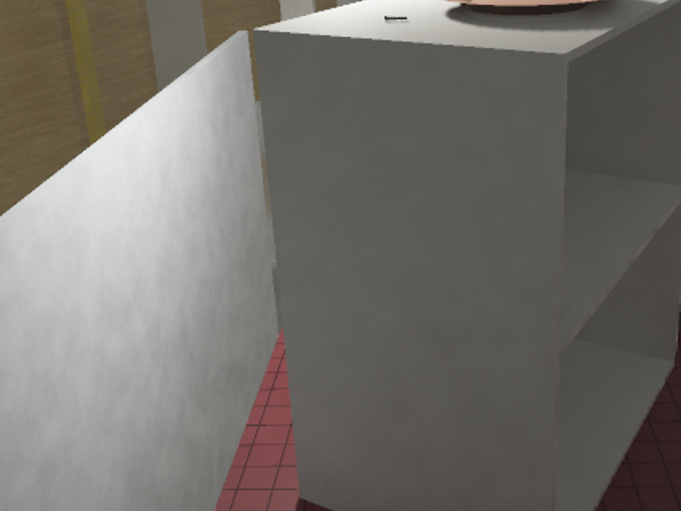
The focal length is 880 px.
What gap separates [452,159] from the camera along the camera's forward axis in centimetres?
72.5

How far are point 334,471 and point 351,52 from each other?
0.46 m

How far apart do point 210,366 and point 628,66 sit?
0.96 m

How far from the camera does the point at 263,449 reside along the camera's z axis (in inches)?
43.10

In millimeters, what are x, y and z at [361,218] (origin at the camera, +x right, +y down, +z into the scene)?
(19, -34, 806)

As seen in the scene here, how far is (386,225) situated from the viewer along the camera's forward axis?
79.1 centimetres

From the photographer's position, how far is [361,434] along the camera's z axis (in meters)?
0.91

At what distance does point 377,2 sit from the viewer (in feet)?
3.02

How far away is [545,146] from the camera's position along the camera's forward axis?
0.67 metres

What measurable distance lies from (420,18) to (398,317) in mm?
282

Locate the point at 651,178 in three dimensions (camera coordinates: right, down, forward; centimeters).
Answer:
(39.9, -9.8, 109.7)

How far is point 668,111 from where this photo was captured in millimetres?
1050

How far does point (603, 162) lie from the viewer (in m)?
1.13

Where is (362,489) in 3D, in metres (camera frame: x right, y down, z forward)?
(0.025, 0.245, 0.943)

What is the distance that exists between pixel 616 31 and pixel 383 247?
280 mm

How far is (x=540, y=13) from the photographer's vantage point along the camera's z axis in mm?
798
